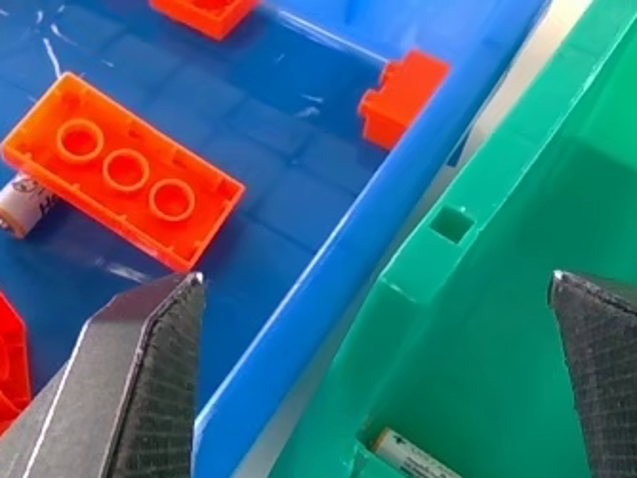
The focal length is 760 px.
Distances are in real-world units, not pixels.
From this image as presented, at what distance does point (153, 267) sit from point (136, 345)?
0.486 ft

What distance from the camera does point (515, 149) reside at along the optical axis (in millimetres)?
157

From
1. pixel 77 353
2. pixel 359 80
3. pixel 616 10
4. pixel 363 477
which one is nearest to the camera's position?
pixel 77 353

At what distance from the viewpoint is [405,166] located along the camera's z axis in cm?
18.0

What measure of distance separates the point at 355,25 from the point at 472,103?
82 mm

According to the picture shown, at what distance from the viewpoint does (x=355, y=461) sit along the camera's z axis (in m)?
0.14

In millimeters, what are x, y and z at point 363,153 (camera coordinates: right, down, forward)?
(14, -28, 248)

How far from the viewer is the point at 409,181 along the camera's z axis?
0.18 meters

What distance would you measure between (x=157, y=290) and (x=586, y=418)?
0.06m

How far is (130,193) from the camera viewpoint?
0.21 meters

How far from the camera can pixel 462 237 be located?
144 mm

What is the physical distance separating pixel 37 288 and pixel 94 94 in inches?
2.31

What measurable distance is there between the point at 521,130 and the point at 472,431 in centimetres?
8.1

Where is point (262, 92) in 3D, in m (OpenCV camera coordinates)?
(-0.019, -0.050, 0.258)

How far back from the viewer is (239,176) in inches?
9.40

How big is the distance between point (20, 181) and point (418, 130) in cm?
11.6

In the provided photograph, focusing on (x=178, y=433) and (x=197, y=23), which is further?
(x=197, y=23)

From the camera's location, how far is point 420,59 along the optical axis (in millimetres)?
245

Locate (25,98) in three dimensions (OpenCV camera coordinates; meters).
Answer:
(-0.099, -0.048, 0.248)

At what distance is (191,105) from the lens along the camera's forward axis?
0.25m

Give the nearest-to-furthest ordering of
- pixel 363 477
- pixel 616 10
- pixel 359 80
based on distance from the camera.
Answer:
pixel 363 477
pixel 616 10
pixel 359 80

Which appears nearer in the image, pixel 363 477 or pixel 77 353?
pixel 77 353

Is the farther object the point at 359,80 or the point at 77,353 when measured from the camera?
the point at 359,80
